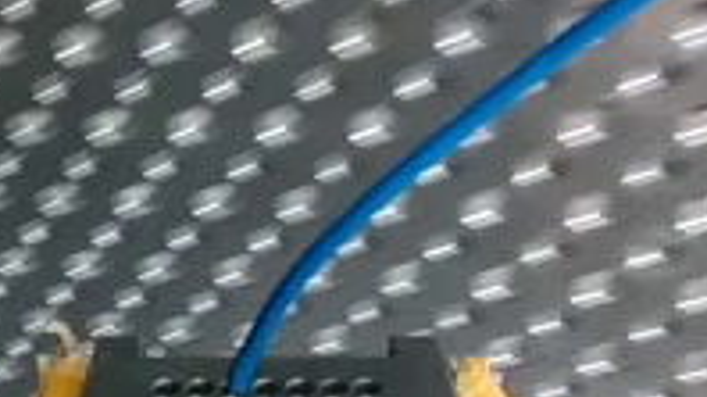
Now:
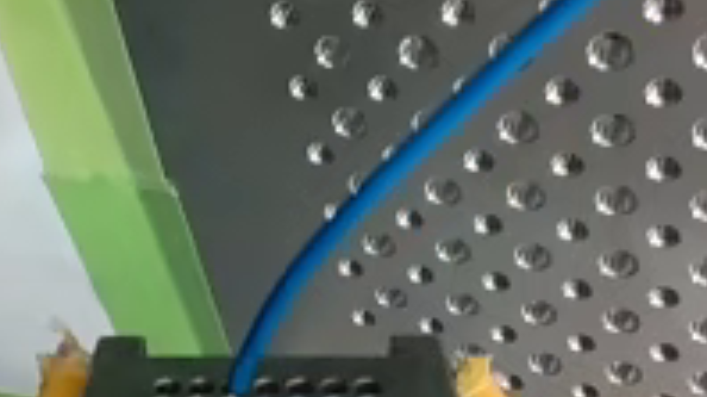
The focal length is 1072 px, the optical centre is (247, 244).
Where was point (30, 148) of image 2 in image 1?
out of view
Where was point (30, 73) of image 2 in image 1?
out of view
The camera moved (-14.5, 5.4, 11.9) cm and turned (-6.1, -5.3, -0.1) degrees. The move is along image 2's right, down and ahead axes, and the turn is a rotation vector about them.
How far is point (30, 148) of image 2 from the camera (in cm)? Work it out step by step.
In image 1: out of view, so can't triangulate
Depth by eye ≈ 31.2 cm
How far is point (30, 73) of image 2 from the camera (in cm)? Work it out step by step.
In image 1: out of view, so can't triangulate
Depth by eye ≈ 29.0 cm
